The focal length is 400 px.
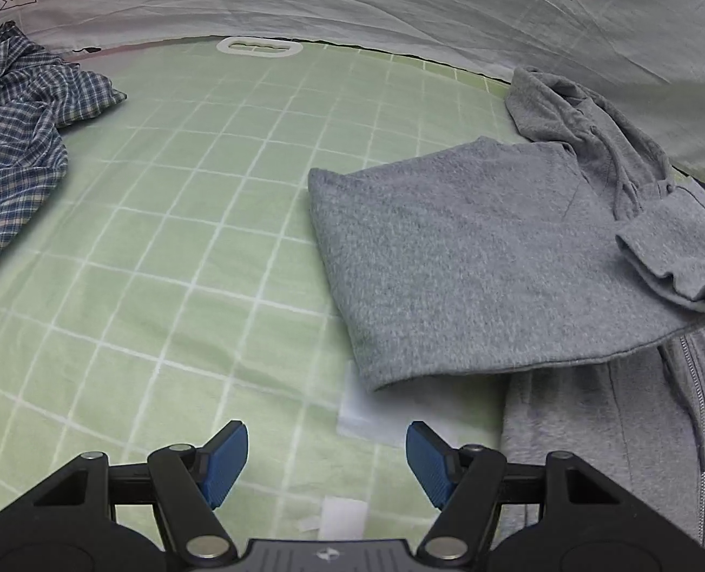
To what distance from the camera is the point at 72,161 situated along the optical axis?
0.260m

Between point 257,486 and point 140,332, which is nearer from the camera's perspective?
point 257,486

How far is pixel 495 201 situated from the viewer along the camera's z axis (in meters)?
0.278

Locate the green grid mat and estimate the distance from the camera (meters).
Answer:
(176, 244), 0.226 meters

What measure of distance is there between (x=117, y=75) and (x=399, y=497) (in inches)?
18.17

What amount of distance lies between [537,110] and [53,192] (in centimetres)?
43.8

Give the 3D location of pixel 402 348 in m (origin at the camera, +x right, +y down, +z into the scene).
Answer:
(0.023, 0.029, 0.185)

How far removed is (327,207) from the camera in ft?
0.800

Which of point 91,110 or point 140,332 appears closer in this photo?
point 140,332

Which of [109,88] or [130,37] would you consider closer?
[109,88]

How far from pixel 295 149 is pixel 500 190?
0.155 metres

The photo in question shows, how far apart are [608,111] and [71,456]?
2.150ft

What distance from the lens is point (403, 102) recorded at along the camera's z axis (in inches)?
13.98

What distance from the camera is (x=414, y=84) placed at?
1.262 ft

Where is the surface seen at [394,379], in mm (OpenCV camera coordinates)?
(19, 41, 177)

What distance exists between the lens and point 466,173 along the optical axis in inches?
11.32

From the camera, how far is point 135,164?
10.32 inches

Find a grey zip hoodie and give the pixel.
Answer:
[463,260]

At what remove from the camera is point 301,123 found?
31.1 centimetres
